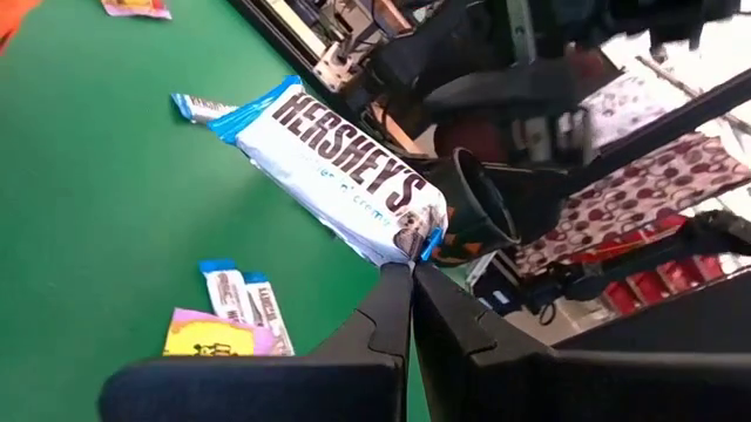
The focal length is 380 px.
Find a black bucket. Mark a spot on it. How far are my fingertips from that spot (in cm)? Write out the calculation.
Where the fingertips would meet: at (413, 280), depth ≈ 11.0 cm
Black bucket: at (481, 232), depth ≈ 53.0 cm
Forward = object depth - fingertip depth = 53.0 - 11.0 = 42.0 cm
Right of the fingertips ≈ 13.4 cm
Down from the fingertips ≈ 0.7 cm
Distance = √(forward² + right² + down²) = √(42.0² + 13.4² + 0.7²) = 44.1 cm
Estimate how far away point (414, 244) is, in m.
0.104
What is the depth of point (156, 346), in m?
0.262
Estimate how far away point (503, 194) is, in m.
0.700
